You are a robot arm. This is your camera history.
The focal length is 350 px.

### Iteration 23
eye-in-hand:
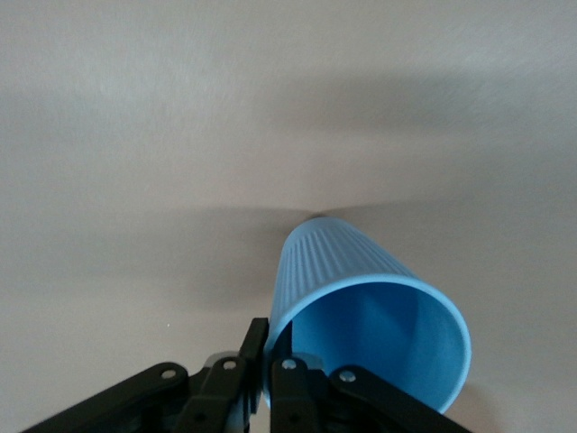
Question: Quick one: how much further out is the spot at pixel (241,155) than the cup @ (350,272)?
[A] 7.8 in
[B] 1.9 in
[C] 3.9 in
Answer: [C] 3.9 in

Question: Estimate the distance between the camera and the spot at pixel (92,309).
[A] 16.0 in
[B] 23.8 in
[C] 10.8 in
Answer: [C] 10.8 in

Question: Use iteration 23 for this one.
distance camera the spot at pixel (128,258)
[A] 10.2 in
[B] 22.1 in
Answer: [A] 10.2 in


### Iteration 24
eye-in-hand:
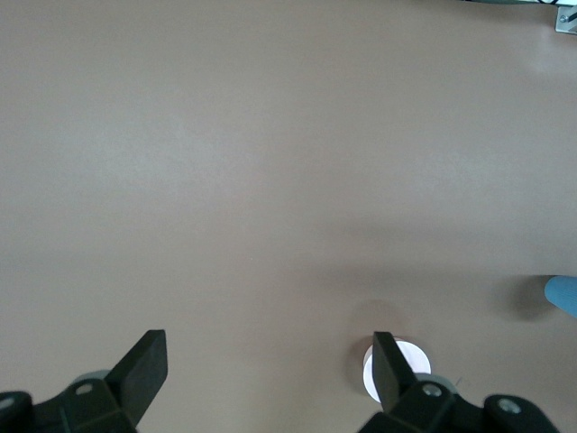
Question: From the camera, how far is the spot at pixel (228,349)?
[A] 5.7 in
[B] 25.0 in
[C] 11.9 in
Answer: [B] 25.0 in

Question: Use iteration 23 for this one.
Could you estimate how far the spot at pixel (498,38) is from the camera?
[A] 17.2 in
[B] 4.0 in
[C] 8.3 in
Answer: [C] 8.3 in

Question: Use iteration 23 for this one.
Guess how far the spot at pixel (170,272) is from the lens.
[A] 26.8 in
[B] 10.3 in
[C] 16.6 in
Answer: [B] 10.3 in

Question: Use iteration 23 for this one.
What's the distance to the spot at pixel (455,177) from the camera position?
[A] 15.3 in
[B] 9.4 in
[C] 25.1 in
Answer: [B] 9.4 in

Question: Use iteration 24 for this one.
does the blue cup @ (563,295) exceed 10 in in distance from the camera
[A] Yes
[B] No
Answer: [A] Yes

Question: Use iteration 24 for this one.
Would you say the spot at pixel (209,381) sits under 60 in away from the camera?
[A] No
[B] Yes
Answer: [B] Yes

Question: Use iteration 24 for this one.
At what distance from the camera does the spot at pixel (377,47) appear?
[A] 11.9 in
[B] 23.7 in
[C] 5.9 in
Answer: [B] 23.7 in

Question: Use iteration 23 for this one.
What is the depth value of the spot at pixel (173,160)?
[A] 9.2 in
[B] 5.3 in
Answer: [A] 9.2 in

